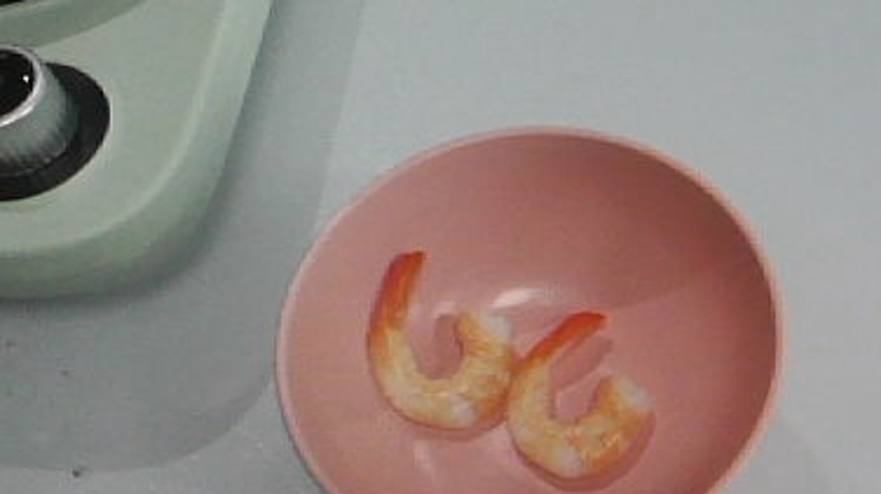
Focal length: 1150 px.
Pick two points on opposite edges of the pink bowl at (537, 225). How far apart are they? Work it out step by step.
Actual span ≈ 13.2 cm
Opposite edges: (282, 316), (774, 386)
Span in the image = √((774 - 282)² + (386 - 316)²) = 497 px
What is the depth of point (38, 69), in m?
0.327
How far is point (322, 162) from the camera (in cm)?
40.9
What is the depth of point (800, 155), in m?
0.406
